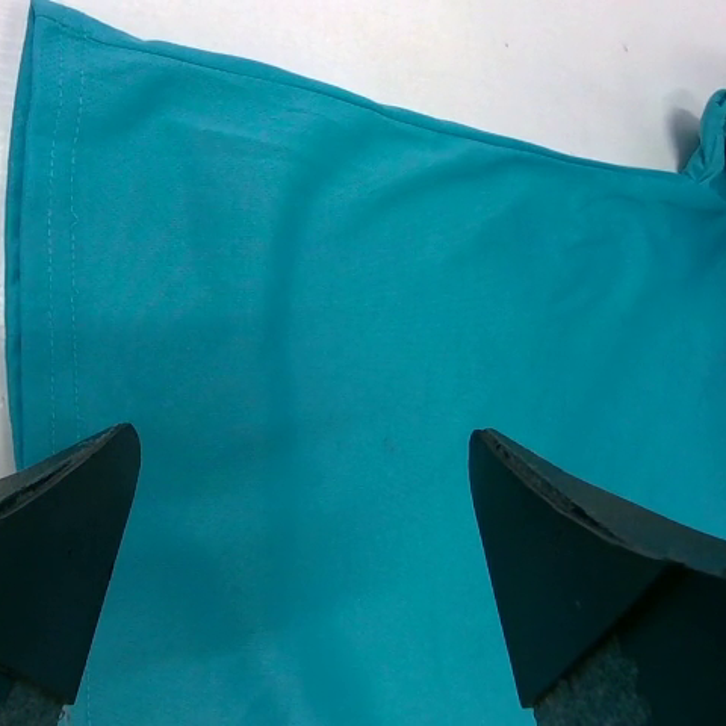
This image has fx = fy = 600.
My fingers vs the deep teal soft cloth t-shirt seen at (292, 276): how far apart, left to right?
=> Probably 0.4 inches left.
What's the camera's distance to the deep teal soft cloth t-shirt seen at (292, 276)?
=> It's 9.5 inches away.
